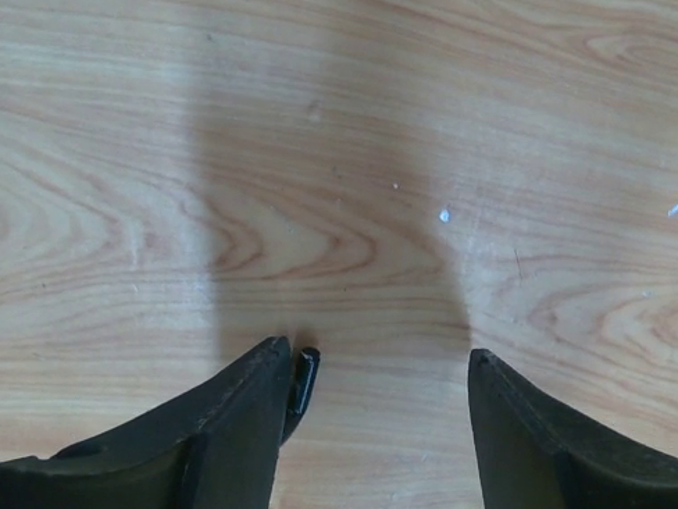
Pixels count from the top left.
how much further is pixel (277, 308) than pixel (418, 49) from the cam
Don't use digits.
two centimetres

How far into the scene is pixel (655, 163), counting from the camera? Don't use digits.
fourteen centimetres

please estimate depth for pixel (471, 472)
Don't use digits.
seventeen centimetres

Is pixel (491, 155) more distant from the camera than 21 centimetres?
no

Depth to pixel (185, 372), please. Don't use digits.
fifteen centimetres

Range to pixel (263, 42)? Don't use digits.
twelve centimetres

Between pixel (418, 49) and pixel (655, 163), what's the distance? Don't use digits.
seven centimetres

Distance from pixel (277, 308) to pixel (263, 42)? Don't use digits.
seven centimetres

